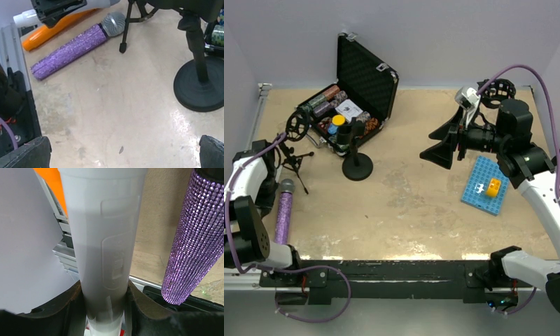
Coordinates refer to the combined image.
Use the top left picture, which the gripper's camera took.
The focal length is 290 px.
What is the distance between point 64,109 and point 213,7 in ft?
1.232

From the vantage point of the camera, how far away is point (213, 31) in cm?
51.6

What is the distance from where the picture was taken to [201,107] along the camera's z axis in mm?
483

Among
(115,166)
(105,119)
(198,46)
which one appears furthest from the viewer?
(105,119)

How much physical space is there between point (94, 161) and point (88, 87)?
0.546 ft

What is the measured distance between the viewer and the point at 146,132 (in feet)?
1.667

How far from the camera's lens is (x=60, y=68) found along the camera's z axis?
2.202 ft

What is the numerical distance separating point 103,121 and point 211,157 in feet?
1.426

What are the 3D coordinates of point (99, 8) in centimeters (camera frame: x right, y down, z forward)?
(-3.0, -18.5, 73.1)

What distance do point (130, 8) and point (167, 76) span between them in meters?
0.160

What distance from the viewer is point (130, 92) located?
56.7cm

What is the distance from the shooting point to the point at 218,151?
11.7 centimetres

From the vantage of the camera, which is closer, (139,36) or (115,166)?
(115,166)

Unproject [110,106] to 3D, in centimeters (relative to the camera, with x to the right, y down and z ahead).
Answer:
(-0.2, 4.4, 56.7)

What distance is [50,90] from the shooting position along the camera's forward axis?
649 millimetres

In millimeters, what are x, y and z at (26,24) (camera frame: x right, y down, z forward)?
(-202, -139, 706)

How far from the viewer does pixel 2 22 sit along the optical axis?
32.36 inches

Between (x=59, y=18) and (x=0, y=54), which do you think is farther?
(x=0, y=54)

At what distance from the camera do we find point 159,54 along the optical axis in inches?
23.27

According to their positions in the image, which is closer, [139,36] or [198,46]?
[198,46]

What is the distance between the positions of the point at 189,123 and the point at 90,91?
0.719ft

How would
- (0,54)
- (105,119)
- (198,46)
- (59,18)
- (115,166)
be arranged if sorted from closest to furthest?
(198,46)
(115,166)
(105,119)
(59,18)
(0,54)

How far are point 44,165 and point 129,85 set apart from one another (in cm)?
44.4
